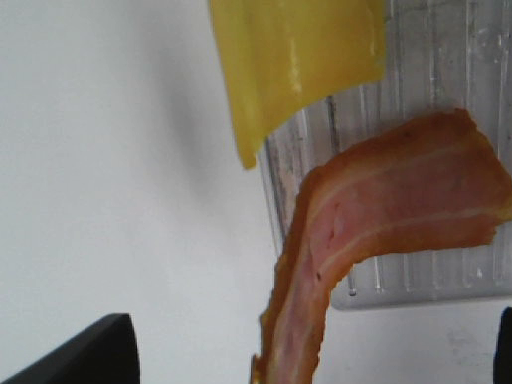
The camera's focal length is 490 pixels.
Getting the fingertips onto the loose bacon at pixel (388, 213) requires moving 2.5 centimetres right, 1.4 centimetres up and 5.5 centimetres forward.
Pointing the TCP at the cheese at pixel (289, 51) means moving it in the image up.
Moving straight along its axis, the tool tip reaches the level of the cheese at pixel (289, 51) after 2.3 centimetres.
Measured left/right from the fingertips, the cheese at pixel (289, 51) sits 0.6 centimetres left.
